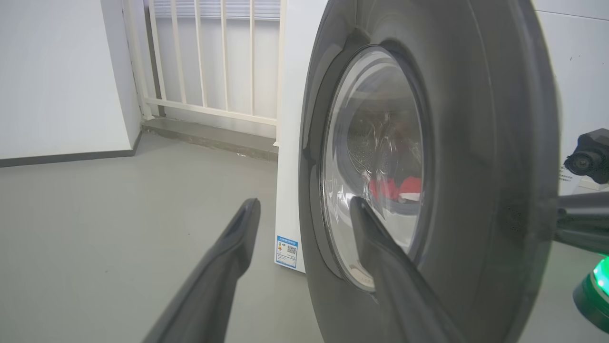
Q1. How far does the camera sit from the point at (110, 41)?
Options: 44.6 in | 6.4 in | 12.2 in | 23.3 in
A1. 44.6 in

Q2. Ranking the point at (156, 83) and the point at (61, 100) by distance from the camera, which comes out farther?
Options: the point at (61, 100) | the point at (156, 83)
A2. the point at (156, 83)

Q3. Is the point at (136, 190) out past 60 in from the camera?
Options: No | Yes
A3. No

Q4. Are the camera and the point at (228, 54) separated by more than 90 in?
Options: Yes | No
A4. No

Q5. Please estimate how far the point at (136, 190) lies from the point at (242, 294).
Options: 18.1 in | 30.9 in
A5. 30.9 in

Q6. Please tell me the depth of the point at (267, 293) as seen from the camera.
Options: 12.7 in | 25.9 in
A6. 25.9 in

